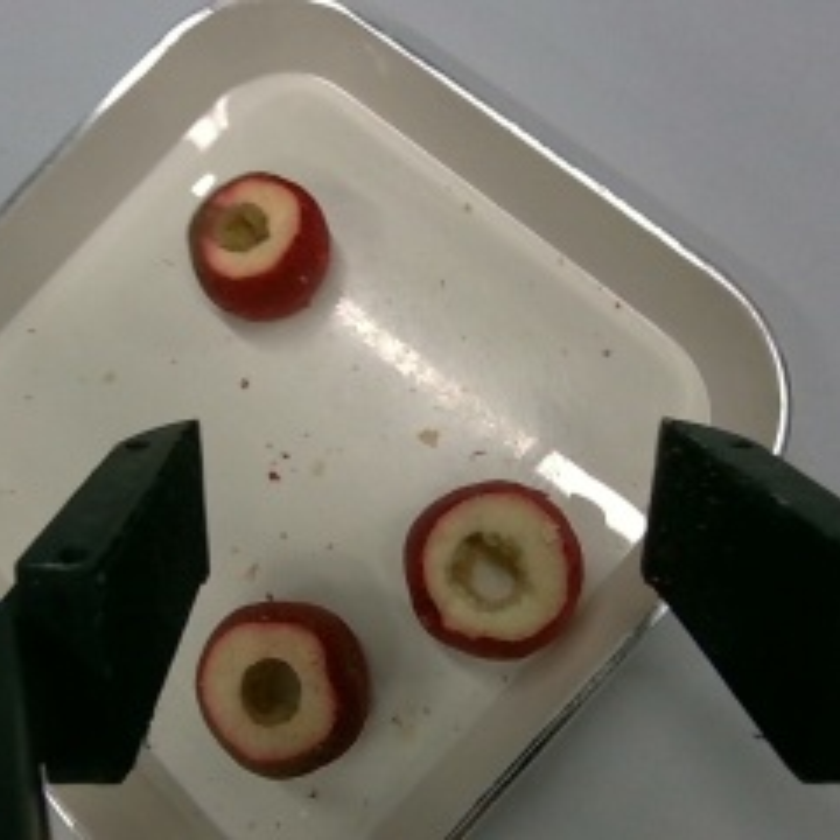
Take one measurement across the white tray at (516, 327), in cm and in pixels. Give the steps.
True size ≈ 15.1 cm
Edge pixels: (13, 199), (571, 709)
Size in the image = √((571 - 13)² + (709 - 199)²) = 756 px
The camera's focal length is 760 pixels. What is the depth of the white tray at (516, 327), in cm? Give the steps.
Distance = focal length × true size / size in the image = 760 × 15.1 / 756 = 15.2 cm
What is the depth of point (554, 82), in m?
0.167
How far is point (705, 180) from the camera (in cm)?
15.7
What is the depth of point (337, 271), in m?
0.164
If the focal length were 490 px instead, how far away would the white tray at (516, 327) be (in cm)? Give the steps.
Distance = focal length × true size / size in the image = 490 × 15.1 / 756 = 9.8 cm
